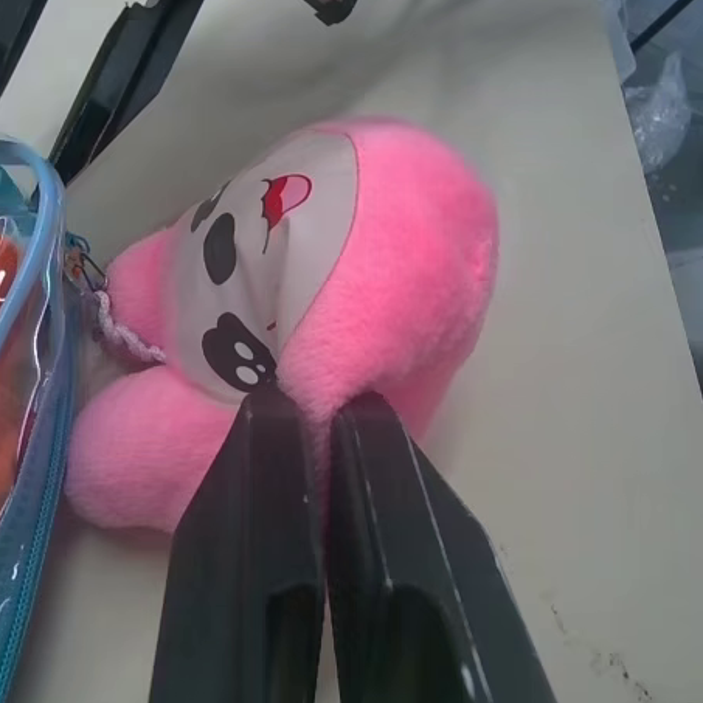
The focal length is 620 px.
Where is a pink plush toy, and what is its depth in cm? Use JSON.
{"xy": [332, 273], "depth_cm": 9.0}
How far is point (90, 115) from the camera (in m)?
0.157
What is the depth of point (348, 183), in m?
0.101
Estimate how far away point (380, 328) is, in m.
0.087
